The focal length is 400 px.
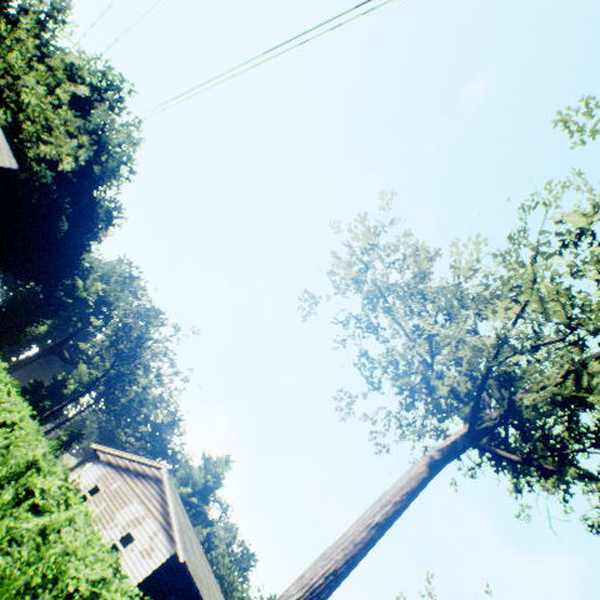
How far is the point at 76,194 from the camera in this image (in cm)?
5727

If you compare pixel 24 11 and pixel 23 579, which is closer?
pixel 23 579

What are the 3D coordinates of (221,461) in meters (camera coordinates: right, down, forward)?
(-13.25, 27.35, 64.93)

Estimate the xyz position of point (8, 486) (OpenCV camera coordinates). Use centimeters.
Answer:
(-484, 310, 616)

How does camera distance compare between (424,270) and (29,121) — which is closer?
(424,270)

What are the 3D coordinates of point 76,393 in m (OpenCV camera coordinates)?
(-40.93, 17.16, 69.92)

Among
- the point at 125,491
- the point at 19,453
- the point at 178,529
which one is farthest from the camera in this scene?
the point at 125,491

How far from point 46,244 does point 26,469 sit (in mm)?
53331

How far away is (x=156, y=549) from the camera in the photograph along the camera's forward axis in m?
17.7

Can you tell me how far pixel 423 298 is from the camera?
14.7m

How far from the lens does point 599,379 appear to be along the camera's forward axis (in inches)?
294

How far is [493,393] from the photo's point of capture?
50.0 feet

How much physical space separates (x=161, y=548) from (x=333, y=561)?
1446 cm

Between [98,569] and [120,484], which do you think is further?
[120,484]

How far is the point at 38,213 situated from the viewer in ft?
156

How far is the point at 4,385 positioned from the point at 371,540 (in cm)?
997

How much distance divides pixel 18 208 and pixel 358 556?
2041 inches

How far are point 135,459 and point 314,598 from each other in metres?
20.0

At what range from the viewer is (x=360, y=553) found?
7.40 m

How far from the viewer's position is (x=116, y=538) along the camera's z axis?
18.6m

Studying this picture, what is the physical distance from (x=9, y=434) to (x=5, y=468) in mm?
1321

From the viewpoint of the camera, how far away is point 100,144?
62.8 metres

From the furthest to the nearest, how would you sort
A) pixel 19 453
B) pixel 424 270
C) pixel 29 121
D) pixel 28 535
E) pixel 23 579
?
pixel 29 121 > pixel 424 270 > pixel 19 453 > pixel 28 535 > pixel 23 579
